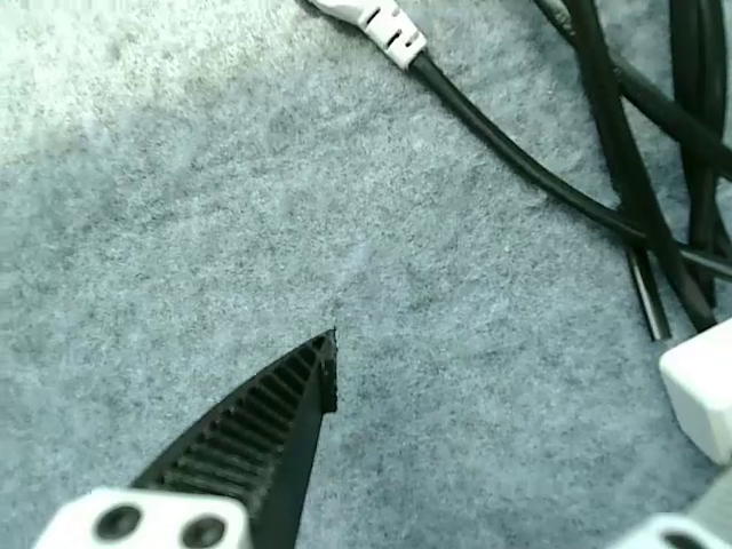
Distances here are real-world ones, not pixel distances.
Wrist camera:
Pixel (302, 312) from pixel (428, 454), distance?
0.055 m
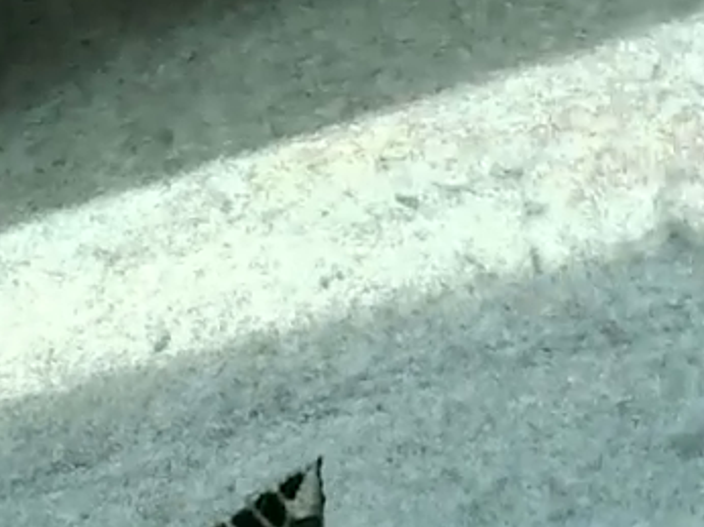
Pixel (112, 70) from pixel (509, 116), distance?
0.171 m
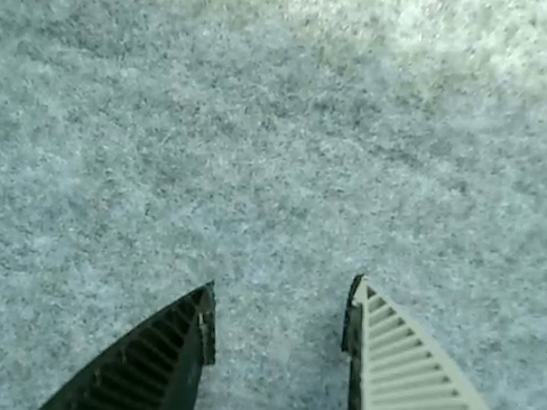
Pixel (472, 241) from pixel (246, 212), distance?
0.059 m
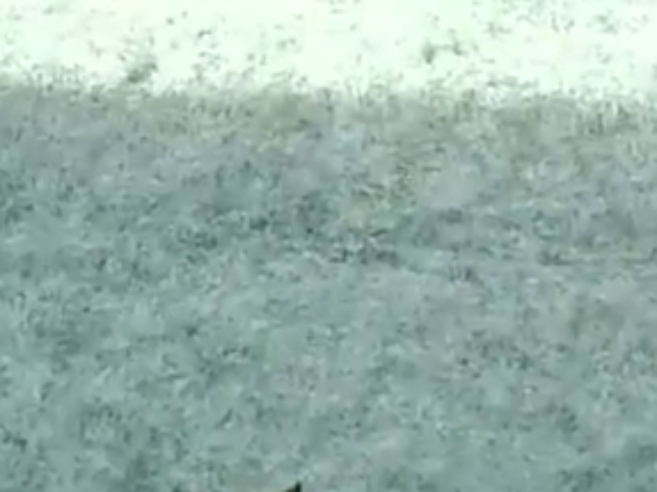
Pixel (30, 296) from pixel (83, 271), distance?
0.011 m
